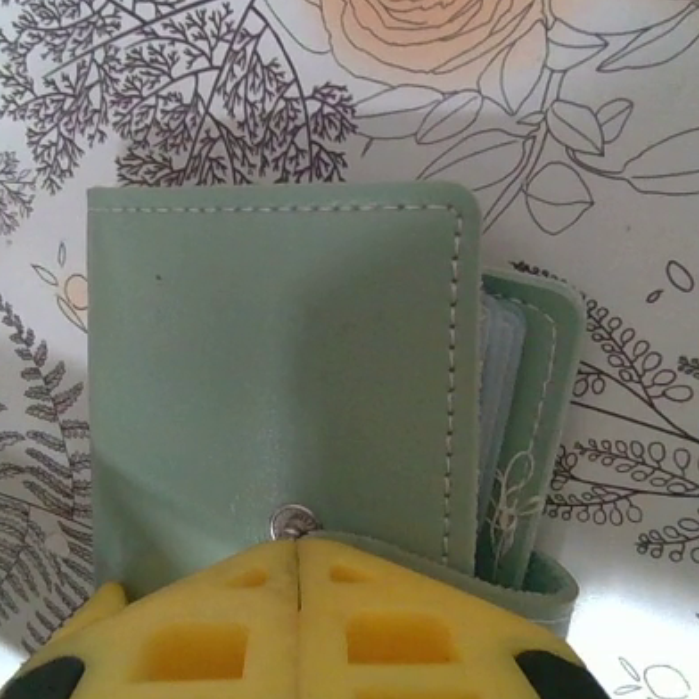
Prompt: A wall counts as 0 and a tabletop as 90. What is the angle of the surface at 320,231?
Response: around 87°

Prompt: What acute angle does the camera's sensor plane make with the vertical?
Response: around 65°

